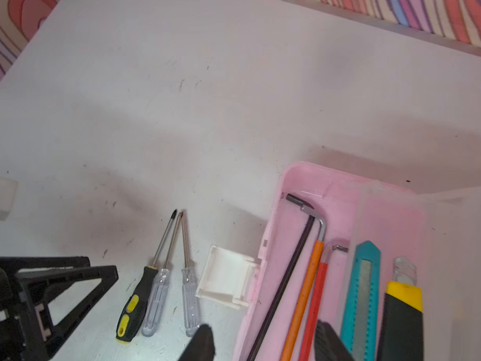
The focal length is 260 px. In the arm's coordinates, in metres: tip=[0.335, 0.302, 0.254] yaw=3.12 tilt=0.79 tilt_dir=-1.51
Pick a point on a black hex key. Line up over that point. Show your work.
Black hex key: pixel (279, 295)
Where the gripper would land: (273, 298)
Offset right in the picture ~ 0.007 m
Offset up in the picture ~ 0.003 m
Picture right, in the arm's axes = (cos(yaw), sin(yaw)) = (cos(3.12), sin(3.12)) = (-1.000, 0.022)
Picture up, in the arm's axes = (-sin(yaw), cos(yaw)) = (-0.022, -1.000)
Move = offset right * picture right + offset up * picture up = 0.007 * (-1.000, 0.022) + 0.003 * (-0.022, -1.000) = (-0.007, -0.003) m
Target = tip + move = (0.335, 0.302) + (-0.007, -0.003) = (0.328, 0.299) m
Length of the move = sqrt((-0.007)**2 + (-0.003)**2) = 0.008 m
Lined up before moving (within 0.02 m)? 0.008 < 0.02, so yes
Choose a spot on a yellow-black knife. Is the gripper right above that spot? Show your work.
Yellow-black knife: pixel (400, 340)
Where the gripper would land: (273, 298)
Offset right in the picture ~ 0.106 m
Offset up in the picture ~ -0.025 m
Picture right, in the arm's axes = (cos(yaw), sin(yaw)) = (cos(3.12), sin(3.12)) = (-1.000, 0.022)
Picture up, in the arm's axes = (-sin(yaw), cos(yaw)) = (-0.022, -1.000)
Move = offset right * picture right + offset up * picture up = 0.106 * (-1.000, 0.022) + (-0.025) * (-0.022, -1.000) = (-0.105, 0.027) m
Target = tip + move = (0.335, 0.302) + (-0.105, 0.027) = (0.230, 0.329) m
Length of the move = sqrt((-0.105)**2 + 0.027**2) = 0.108 m
Lined up (within 0.02 m)? 0.108 >= 0.02, so no
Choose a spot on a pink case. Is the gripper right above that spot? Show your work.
Pink case: pixel (305, 183)
Where the gripper would land: (273, 298)
Offset right in the picture ~ 0.043 m
Offset up in the picture ~ 0.129 m
Picture right, in the arm's axes = (cos(yaw), sin(yaw)) = (cos(3.12), sin(3.12)) = (-1.000, 0.022)
Picture up, in the arm's axes = (-sin(yaw), cos(yaw)) = (-0.022, -1.000)
Move = offset right * picture right + offset up * picture up = 0.043 * (-1.000, 0.022) + 0.129 * (-0.022, -1.000) = (-0.046, -0.128) m
Target = tip + move = (0.335, 0.302) + (-0.046, -0.128) = (0.289, 0.174) m
Length of the move = sqrt((-0.046)**2 + (-0.128)**2) = 0.136 m
Lined up (within 0.02 m)? 0.136 >= 0.02, so no
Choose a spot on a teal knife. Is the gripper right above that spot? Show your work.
Teal knife: pixel (360, 300)
Where the gripper would land: (273, 298)
Offset right in the picture ~ 0.079 m
Offset up in the picture ~ 0.004 m
Picture right, in the arm's axes = (cos(yaw), sin(yaw)) = (cos(3.12), sin(3.12)) = (-1.000, 0.022)
Picture up, in the arm's axes = (-sin(yaw), cos(yaw)) = (-0.022, -1.000)
Move = offset right * picture right + offset up * picture up = 0.079 * (-1.000, 0.022) + 0.004 * (-0.022, -1.000) = (-0.079, -0.002) m
Target = tip + move = (0.335, 0.302) + (-0.079, -0.002) = (0.256, 0.300) m
Length of the move = sqrt((-0.079)**2 + (-0.002)**2) = 0.079 m
Lined up (within 0.02 m)? 0.079 >= 0.02, so no
